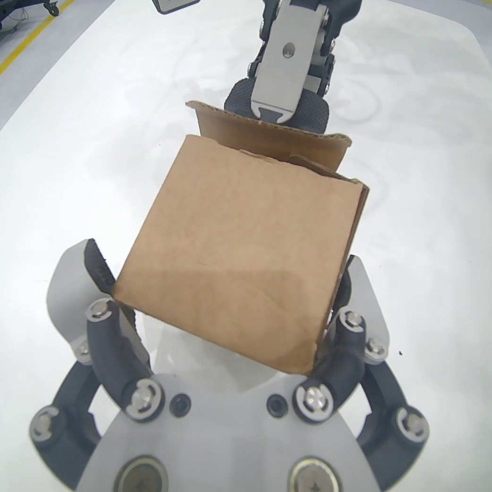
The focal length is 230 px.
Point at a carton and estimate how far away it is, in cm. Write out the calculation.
Location: (245, 247)
Edges: (208, 340), (292, 129)
Size in pixels = √((292 − 208)² + (340 − 129)²) = 227 px
True size ≈ 9.3 cm
Depth = focal length × true size ÷ size in pixels = 230 × 9.3 ÷ 227 = 9.4 cm
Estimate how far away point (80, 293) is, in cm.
8.5
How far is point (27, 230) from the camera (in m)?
0.184
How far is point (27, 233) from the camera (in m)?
0.183
